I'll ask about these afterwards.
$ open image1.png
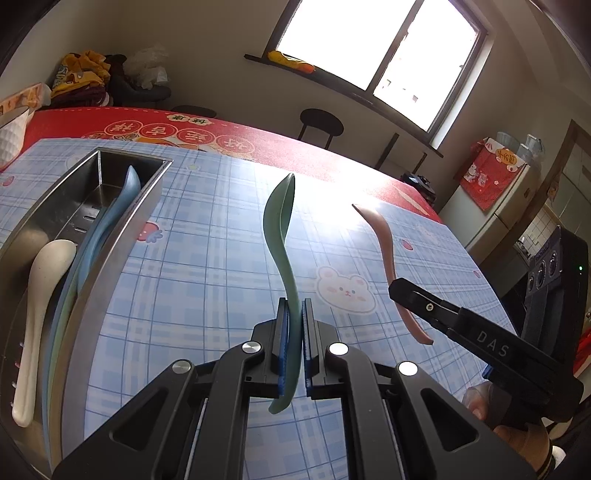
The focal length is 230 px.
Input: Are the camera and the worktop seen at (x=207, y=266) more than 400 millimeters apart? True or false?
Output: False.
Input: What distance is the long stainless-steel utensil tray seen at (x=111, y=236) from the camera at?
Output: Roughly 101 millimeters.
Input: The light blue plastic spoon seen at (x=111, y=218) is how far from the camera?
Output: Roughly 127 millimeters.
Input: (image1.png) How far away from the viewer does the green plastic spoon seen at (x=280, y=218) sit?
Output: Roughly 126 millimeters.
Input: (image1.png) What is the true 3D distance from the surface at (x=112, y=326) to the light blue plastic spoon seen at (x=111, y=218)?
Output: Roughly 78 millimeters.
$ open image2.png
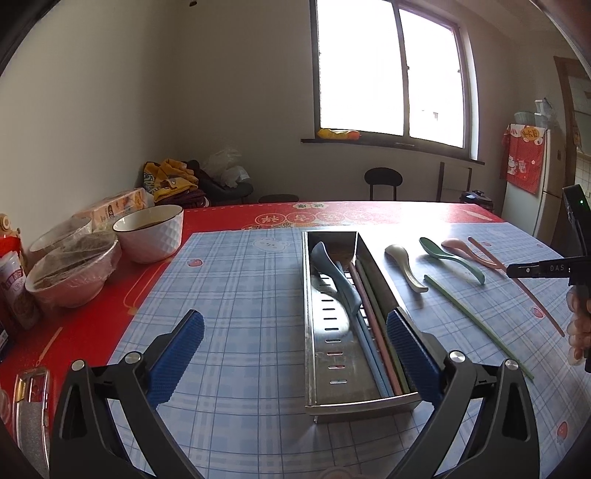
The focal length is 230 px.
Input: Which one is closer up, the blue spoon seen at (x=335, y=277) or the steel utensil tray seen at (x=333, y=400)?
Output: The steel utensil tray.
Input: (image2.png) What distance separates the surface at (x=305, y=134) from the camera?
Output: Roughly 1222 millimeters.
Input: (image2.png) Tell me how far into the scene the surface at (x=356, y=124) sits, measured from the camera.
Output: Roughly 1338 millimeters.
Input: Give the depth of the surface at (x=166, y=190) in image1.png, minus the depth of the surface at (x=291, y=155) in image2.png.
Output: -1057 millimeters.
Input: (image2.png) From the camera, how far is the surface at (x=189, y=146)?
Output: Roughly 1170 millimeters.
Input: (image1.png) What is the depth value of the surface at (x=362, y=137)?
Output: Roughly 1260 millimeters.
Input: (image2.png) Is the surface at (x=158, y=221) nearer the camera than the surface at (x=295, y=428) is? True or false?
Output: False.
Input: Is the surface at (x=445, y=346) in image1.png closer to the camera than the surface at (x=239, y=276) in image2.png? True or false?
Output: True.
